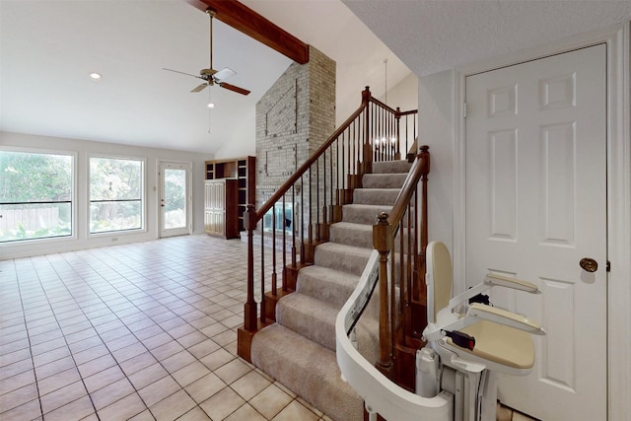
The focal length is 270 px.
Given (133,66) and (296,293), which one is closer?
(296,293)

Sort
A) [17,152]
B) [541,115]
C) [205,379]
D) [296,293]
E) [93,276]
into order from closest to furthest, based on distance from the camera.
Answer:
[541,115] < [205,379] < [296,293] < [93,276] < [17,152]

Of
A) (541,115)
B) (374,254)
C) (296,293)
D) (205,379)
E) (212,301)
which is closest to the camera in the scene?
(374,254)

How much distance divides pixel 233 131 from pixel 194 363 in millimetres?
6675

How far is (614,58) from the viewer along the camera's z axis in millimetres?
1402

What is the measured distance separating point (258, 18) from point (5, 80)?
420cm

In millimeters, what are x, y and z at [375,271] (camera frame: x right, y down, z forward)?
(279, 286, 1270)

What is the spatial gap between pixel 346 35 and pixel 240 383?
6120mm

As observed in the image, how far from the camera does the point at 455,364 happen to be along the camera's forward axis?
3.60 feet

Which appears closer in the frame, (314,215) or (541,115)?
(541,115)

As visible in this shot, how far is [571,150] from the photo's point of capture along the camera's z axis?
1.52 metres

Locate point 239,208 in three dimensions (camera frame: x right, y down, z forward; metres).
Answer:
(-2.16, -0.06, 7.68)

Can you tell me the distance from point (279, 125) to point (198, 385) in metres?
5.36

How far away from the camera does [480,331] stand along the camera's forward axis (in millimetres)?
1259

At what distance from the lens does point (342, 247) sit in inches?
103

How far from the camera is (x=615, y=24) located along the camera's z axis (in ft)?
4.52

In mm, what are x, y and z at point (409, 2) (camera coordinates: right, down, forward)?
(455, -1005, 1311)

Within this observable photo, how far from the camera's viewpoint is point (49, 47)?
13.4ft

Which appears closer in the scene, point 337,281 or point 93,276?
point 337,281

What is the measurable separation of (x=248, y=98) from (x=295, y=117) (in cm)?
153

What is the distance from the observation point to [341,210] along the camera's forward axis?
10.1 feet

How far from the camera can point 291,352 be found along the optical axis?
1926mm

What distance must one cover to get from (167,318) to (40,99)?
16.5ft
